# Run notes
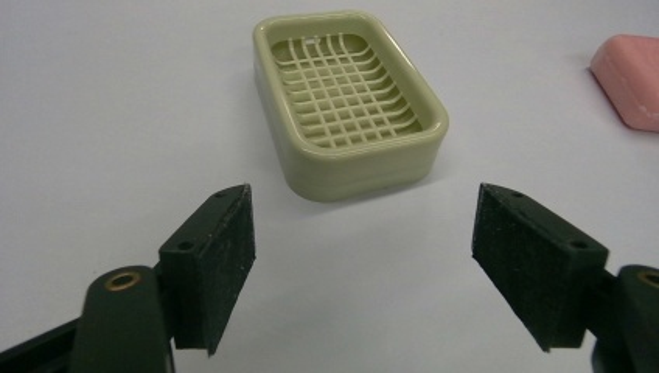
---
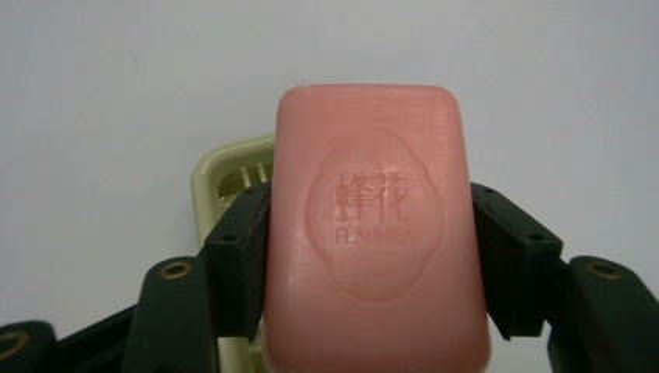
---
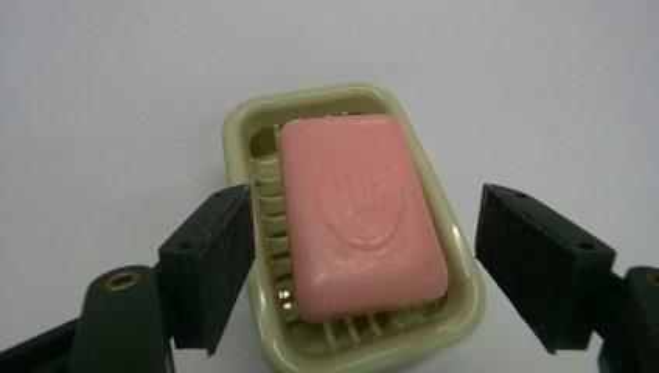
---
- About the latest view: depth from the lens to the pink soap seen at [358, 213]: 119 mm.
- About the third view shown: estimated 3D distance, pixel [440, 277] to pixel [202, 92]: 164 mm.
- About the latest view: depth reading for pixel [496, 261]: 91 mm.
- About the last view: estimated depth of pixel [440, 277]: 115 mm.
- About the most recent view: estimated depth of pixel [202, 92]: 197 mm.
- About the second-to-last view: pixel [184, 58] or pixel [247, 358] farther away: Pixel [184, 58].
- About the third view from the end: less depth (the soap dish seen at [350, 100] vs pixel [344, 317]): Pixel [344, 317].
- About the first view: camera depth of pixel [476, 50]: 269 mm.
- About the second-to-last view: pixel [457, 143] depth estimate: 76 mm.
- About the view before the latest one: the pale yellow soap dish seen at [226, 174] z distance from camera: 171 mm.
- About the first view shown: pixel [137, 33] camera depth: 245 mm.
